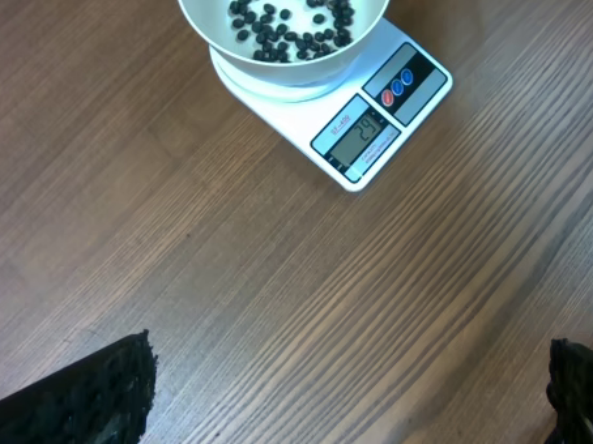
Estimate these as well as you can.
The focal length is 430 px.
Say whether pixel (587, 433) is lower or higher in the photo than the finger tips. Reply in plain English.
In the photo, pixel (587, 433) appears lower than the finger tips.
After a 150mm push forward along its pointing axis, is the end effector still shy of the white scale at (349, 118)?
yes
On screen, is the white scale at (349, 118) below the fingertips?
No.
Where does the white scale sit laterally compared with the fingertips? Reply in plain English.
The horizontal offset in the image from the tool tip to the white scale is 10mm left.
